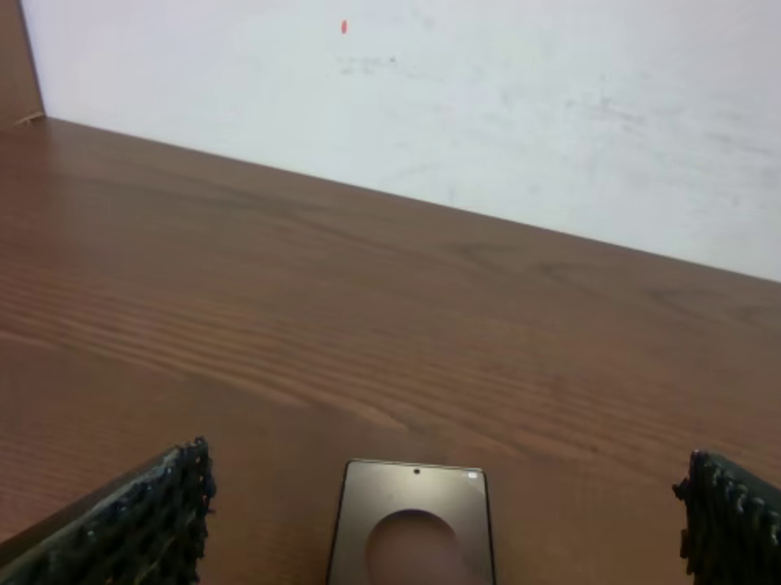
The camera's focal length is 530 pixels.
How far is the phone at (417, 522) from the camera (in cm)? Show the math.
True span: about 7.8 cm
Endpoints: (335, 522), (488, 522)
Span in the image = 488 - 335 = 153 px
Distance from the camera = focal length * true span / span in the image = 530 * 7.8 / 153 = 27.0 cm
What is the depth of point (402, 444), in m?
0.31
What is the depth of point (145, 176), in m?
0.54
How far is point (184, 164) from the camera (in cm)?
57.7
